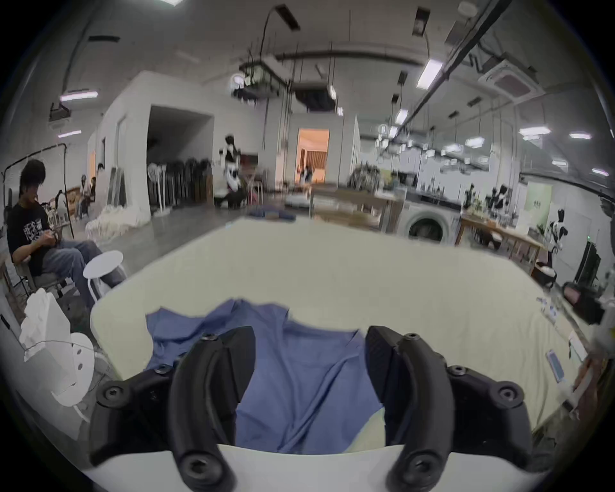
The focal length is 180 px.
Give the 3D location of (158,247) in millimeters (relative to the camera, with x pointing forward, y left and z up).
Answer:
(1910, 2003, -16)

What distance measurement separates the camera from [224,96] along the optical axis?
356.7 cm

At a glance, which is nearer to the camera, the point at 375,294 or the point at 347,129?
the point at 375,294

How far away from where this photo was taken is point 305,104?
186.24 inches

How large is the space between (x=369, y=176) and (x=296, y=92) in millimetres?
4625

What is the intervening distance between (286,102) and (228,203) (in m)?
4.480

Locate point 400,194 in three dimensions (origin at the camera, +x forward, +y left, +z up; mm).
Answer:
(1491, -851, 479)

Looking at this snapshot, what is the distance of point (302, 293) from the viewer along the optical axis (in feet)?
1.570

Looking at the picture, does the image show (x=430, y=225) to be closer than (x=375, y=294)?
No

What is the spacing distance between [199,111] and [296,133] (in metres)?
3.592

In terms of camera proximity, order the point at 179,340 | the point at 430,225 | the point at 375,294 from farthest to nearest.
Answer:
the point at 430,225 → the point at 375,294 → the point at 179,340

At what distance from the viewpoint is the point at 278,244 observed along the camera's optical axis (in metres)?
0.741

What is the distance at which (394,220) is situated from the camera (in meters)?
1.577

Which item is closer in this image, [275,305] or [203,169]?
[275,305]

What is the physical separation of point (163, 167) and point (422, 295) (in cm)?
452.9

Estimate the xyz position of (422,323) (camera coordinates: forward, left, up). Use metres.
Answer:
(0.396, -0.303, -0.204)

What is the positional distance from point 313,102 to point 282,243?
5858 millimetres

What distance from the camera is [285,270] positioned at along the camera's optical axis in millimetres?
572

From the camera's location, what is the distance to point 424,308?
0.447 metres

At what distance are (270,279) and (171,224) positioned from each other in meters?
3.164

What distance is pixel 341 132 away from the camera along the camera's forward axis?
5.410 m

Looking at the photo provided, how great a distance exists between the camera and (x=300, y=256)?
2.204 feet

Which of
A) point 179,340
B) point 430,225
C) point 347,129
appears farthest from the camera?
point 347,129
